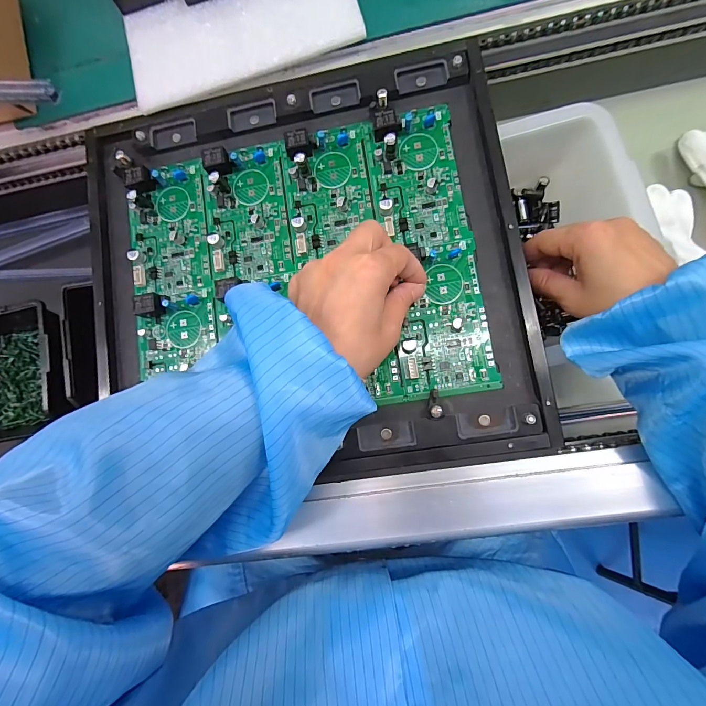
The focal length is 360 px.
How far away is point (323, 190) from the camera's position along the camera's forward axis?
0.981 ft

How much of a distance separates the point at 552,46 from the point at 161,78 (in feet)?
1.08

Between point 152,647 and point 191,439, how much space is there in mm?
124

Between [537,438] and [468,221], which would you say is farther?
[468,221]

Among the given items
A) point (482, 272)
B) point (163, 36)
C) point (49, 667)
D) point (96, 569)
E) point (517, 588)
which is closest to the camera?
point (49, 667)

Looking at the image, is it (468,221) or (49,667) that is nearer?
(49,667)

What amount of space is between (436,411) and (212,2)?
1.265 feet

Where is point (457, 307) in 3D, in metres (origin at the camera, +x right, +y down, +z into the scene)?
(0.080, -0.035, 0.275)

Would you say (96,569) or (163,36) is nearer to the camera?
(96,569)

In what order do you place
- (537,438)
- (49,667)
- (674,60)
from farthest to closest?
(674,60) > (537,438) > (49,667)

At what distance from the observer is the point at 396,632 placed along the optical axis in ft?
0.71

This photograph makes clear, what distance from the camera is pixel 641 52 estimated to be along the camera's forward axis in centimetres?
32.6

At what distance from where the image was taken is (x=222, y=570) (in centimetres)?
37.7

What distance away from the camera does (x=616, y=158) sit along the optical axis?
28.8 cm

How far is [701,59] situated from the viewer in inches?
13.75

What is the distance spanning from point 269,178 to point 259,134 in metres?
0.04

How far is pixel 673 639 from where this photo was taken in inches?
9.68

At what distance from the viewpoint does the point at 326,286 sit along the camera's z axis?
0.696ft

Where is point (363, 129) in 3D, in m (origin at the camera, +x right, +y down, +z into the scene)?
(0.008, -0.185, 0.299)

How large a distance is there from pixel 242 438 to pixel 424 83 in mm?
307

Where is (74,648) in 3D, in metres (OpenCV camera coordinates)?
(-0.121, 0.129, 0.157)

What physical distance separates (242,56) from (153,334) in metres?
0.24

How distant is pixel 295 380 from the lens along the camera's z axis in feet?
0.60
